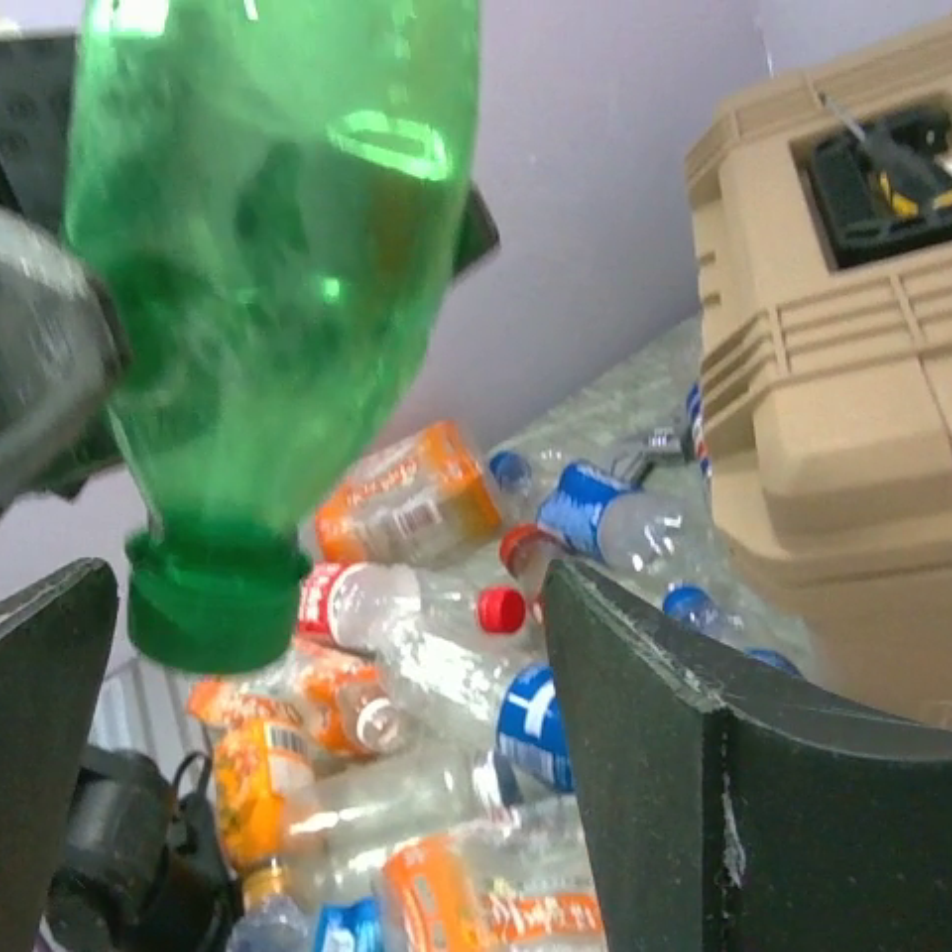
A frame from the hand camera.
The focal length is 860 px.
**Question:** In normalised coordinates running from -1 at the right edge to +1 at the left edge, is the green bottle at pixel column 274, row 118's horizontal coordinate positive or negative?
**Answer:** positive

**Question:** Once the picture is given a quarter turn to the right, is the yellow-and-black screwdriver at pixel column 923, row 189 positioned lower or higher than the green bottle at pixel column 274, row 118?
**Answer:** lower

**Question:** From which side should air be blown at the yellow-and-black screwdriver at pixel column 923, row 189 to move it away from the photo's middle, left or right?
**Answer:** left

